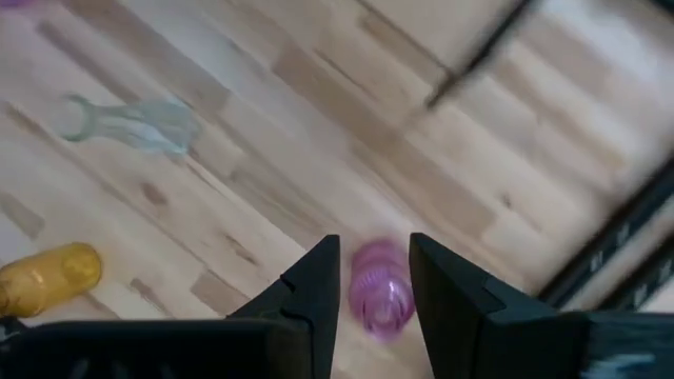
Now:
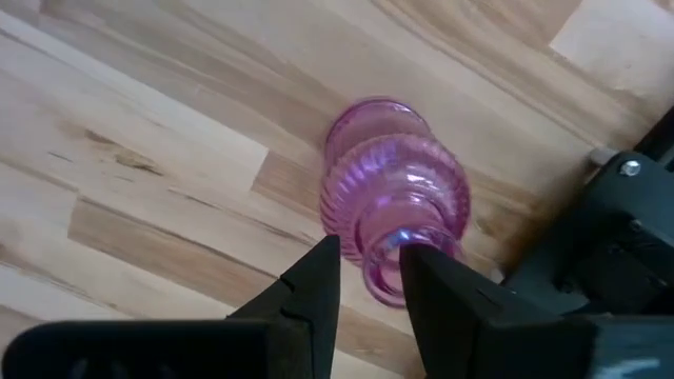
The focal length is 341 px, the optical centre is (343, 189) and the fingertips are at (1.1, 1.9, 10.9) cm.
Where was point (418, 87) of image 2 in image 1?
[400, 235]
